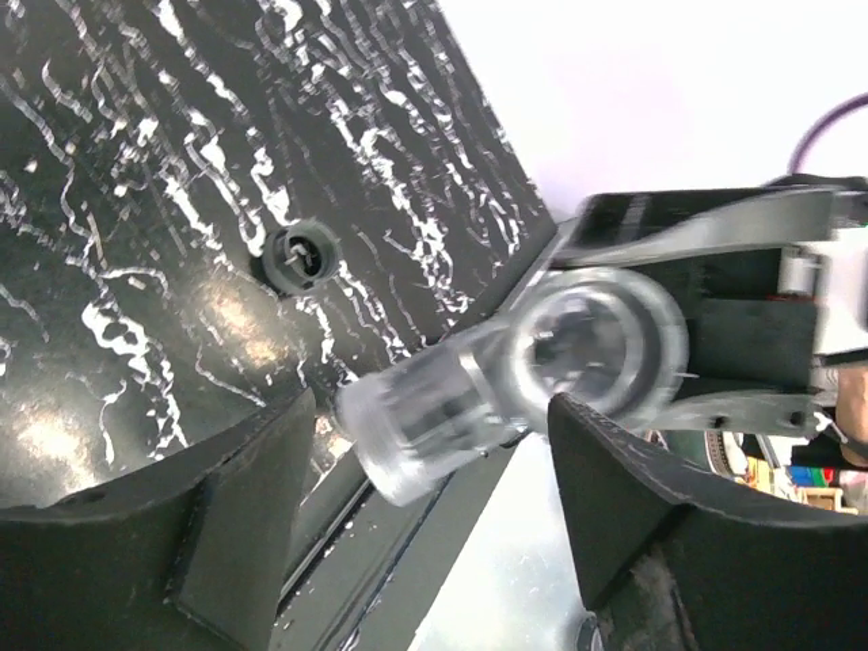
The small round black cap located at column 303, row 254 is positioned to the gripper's left.
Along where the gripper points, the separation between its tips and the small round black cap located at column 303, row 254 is 26.0 cm.
